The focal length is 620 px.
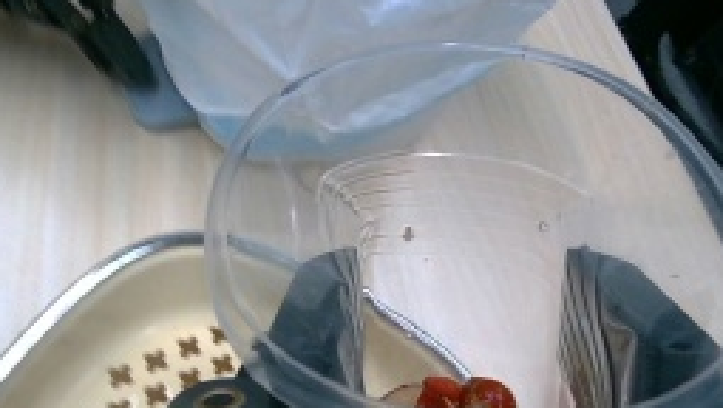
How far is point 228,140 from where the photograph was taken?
1.201ft

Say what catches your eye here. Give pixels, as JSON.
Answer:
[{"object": "clear plastic cup", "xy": [474, 290]}]

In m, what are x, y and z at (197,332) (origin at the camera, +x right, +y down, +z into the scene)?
(-0.055, 0.044, 0.209)

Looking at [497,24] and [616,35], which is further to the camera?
[616,35]

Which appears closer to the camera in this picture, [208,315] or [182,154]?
[208,315]

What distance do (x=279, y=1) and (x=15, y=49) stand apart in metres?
0.21

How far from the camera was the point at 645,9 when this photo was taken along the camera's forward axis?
163.7 cm

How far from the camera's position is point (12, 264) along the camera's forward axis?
1.013ft

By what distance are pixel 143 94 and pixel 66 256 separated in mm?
108

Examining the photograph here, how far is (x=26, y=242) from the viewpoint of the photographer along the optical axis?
1.040 feet

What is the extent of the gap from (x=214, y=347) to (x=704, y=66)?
1.87m

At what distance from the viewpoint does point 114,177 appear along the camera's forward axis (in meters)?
0.35

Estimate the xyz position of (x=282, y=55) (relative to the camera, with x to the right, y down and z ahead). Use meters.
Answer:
(-0.034, -0.066, 0.285)

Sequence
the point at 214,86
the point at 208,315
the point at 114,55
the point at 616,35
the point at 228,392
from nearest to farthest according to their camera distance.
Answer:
the point at 228,392
the point at 208,315
the point at 214,86
the point at 114,55
the point at 616,35

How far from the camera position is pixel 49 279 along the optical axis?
12.20 inches

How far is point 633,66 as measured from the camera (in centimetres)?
58.9

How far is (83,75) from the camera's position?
15.19 inches

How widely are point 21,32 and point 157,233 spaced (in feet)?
0.52
